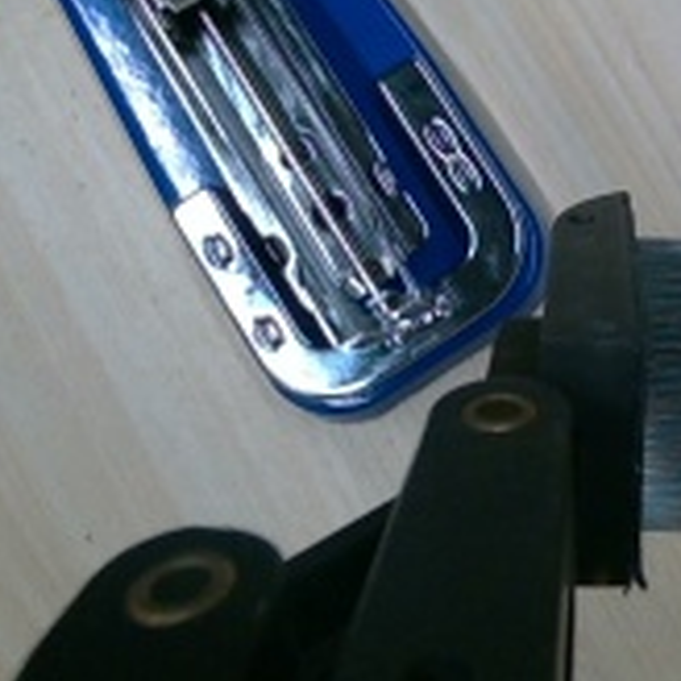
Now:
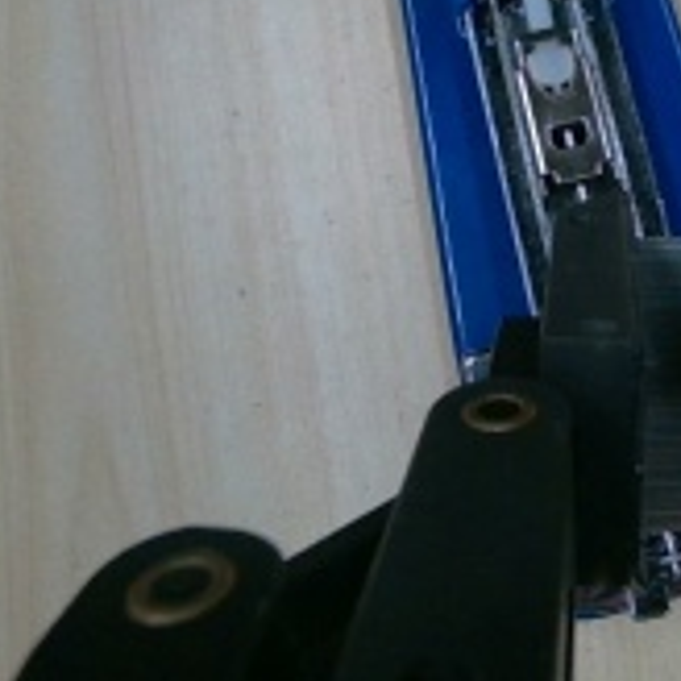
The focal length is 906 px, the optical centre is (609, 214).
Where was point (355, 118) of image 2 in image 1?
[23, 50]
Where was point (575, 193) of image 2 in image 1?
[202, 21]
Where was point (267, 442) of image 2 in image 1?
[36, 366]
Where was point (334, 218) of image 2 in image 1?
[33, 145]
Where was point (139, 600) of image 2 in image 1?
on the gripper
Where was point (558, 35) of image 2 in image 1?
out of view
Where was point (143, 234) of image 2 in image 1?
out of view
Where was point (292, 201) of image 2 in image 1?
out of view
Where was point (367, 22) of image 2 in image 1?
out of view
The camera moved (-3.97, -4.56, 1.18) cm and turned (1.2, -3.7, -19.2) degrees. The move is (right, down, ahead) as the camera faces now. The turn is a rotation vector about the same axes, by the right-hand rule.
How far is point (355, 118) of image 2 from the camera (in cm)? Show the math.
In image 1: (23, 50)
Lens distortion: small
Without the rotation = (23, 50) rotated by (-1.2, 3.7, 19.2) degrees = (183, -92)
Shift in y = -92 - 118 = -210 px
Pixels from centre = -92 - 214 = -306 px
Depth = (focal length · move down - pixels from centre · move ahead) / shift = (906 · (-4.56) - (-306) · 1.18) / (-210) = (-4131.36 - (-361.08)) / (-210) = -3770.28 / (-210) = 18.0 cm
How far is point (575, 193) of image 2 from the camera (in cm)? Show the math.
In image 1: (202, 21)
Lens distortion: small
Without the rotation = (202, 21) rotated by (-1.2, 3.7, 19.2) degrees = (351, -65)
Shift in y = -65 - 193 = -258 px
Pixels from centre = -65 - 214 = -279 px
Depth = (focal length · move down - pixels from centre · move ahead) / shift = (906 · (-4.56) - (-279) · 1.18) / (-258) = (-4131.36 - (-329.22)) / (-258) = -3802.14 / (-258) = 14.7 cm
